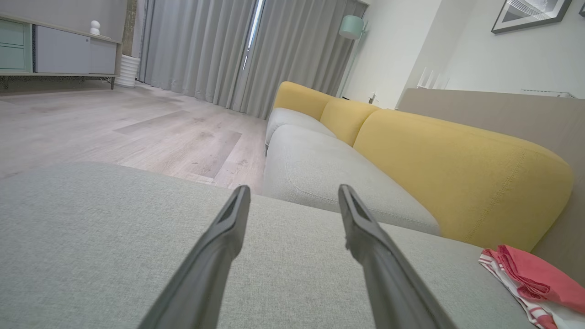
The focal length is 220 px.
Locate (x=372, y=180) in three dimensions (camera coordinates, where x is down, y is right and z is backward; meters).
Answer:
(0.023, 0.297, -0.823)

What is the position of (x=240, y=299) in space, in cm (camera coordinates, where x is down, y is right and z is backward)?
(11.9, -4.9, -20.9)

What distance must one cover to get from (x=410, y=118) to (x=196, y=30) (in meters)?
3.271

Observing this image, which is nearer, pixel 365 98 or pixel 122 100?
pixel 122 100

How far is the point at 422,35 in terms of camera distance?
172.3 centimetres

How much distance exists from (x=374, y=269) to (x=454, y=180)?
0.893m

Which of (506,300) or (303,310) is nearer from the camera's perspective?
(303,310)

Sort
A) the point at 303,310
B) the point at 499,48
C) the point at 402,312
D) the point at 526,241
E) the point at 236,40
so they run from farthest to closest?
the point at 236,40
the point at 499,48
the point at 526,241
the point at 303,310
the point at 402,312

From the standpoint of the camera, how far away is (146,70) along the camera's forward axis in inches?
126.76

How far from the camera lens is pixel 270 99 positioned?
139.90 inches

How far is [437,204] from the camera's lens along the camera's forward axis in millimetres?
815

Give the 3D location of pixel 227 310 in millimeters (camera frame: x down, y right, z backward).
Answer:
(121, -57, -196)

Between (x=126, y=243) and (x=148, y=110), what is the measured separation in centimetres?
223.8

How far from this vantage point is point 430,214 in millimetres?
769

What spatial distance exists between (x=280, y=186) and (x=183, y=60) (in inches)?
135.86

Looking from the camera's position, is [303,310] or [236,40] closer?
[303,310]

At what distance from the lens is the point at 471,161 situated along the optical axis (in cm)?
74.1

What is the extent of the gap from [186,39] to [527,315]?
4.027 meters

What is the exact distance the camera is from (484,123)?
1068mm

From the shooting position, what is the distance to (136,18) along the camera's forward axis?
2688 mm

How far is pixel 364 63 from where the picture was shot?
9.155 ft

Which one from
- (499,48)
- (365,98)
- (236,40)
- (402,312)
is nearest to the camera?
(402,312)

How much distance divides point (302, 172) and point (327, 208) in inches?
6.12
